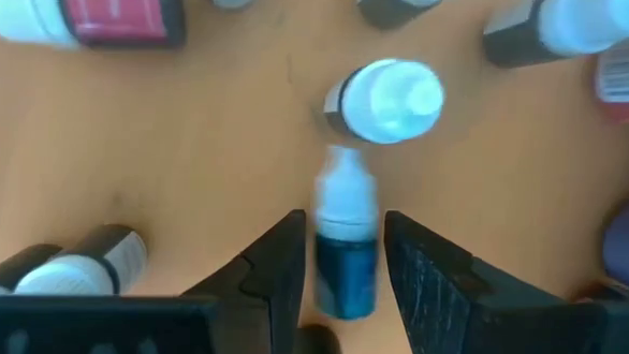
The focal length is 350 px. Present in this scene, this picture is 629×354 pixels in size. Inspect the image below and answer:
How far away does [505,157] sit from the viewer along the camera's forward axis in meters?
0.11

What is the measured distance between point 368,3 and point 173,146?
6.6 centimetres

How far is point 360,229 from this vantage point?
98 mm

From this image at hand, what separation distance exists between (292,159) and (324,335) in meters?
0.06

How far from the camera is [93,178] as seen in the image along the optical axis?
0.10 metres

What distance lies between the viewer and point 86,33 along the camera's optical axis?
0.264 ft

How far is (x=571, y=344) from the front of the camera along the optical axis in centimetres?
4.0

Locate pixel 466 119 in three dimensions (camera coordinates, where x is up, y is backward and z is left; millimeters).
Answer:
(18, -109, -47)

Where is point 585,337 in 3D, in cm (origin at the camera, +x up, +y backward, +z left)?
(-1.8, -3.8, -3.0)

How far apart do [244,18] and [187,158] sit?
0.139 feet

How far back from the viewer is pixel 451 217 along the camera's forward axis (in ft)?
0.37

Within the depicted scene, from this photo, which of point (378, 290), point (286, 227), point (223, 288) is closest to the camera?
point (223, 288)

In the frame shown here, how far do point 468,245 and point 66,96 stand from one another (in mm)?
129

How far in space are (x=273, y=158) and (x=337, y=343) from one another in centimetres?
6.3

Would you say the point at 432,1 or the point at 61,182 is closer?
the point at 432,1

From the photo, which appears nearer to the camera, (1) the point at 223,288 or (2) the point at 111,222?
(1) the point at 223,288

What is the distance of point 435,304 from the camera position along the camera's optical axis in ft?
0.24

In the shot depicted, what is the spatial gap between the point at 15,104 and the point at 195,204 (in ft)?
0.18

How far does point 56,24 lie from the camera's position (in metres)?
0.08

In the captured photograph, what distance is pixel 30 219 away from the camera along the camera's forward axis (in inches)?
3.82

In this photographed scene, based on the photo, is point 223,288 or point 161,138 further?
point 161,138

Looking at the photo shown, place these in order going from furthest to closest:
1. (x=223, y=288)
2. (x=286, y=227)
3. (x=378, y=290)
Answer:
(x=378, y=290)
(x=286, y=227)
(x=223, y=288)

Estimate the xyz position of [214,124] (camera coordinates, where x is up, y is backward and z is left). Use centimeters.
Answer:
(1.5, -9.9, 2.9)
